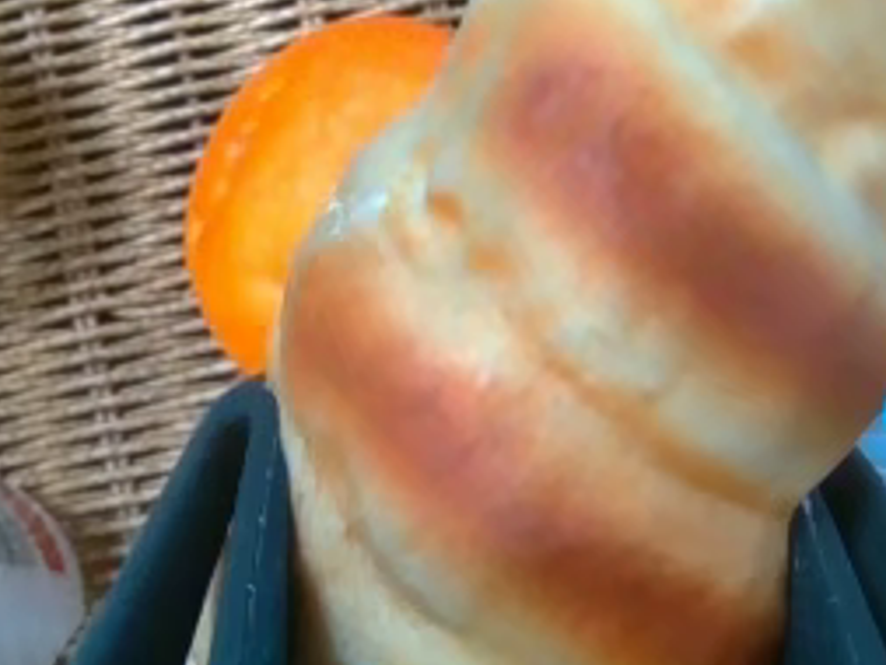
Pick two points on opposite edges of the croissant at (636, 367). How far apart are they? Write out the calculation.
Real span ≈ 5.0 cm
Edge pixels: (293, 269), (862, 432)
Apparent span = √((862 − 293)² + (432 − 269)²) = 592 px
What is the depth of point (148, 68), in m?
0.255
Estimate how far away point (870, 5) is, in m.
0.080
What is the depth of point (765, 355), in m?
0.084
